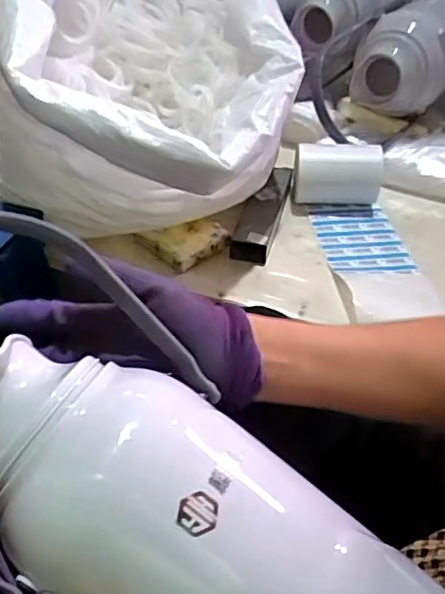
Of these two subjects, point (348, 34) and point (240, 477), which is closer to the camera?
point (240, 477)

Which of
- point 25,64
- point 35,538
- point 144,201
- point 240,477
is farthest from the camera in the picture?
point 144,201

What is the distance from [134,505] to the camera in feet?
1.04

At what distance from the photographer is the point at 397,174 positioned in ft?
2.79

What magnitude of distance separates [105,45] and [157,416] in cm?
55.8

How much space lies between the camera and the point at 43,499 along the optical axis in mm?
305

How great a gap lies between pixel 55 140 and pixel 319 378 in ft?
1.22

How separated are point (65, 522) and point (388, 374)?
0.24 metres

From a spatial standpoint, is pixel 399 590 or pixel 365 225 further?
pixel 365 225

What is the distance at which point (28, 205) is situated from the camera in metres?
0.70

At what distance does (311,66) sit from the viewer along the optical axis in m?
0.95

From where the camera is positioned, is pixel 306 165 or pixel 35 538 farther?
pixel 306 165

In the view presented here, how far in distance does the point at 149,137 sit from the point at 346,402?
32.6 centimetres

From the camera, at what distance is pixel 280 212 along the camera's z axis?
2.616 feet

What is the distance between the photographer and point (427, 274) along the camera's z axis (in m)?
0.72

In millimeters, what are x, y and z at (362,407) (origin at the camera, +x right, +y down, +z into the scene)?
(105, 84, 431)

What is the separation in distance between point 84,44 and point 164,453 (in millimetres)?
559

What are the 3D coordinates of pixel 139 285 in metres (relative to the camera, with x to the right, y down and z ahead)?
(-0.055, -0.007, 0.385)

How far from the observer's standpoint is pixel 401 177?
0.85 meters

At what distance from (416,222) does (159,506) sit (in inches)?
25.27

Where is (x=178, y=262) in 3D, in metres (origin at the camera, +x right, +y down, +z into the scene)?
(-0.053, -0.041, 0.711)

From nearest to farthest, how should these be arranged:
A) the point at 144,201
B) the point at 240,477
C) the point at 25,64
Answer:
the point at 240,477 < the point at 25,64 < the point at 144,201

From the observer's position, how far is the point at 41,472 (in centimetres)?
30.6
